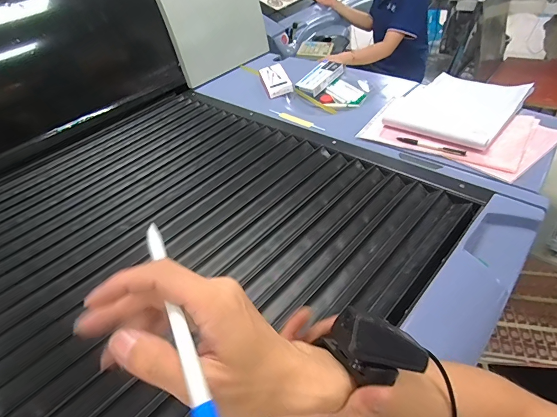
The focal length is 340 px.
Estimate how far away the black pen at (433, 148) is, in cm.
68.5
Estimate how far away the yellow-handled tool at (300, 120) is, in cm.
86.1
